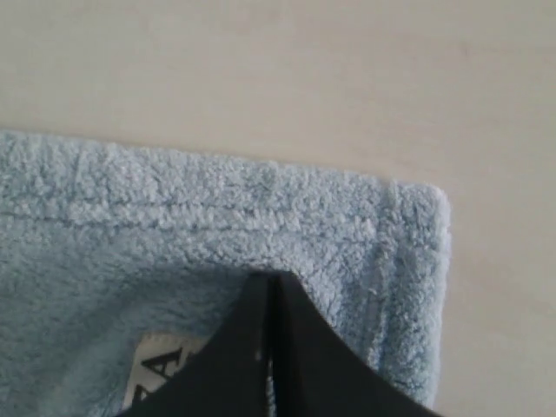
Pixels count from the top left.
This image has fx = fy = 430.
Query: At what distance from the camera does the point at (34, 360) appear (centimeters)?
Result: Around 11.4 cm.
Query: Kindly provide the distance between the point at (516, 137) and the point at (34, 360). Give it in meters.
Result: They're about 0.158 m apart.
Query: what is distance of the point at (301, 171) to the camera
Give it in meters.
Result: Looks like 0.128 m.
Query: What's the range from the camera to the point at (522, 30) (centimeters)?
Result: Approximately 15.0 cm.
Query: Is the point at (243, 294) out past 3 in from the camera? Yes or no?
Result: Yes.
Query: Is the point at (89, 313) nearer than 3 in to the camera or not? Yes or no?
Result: No.
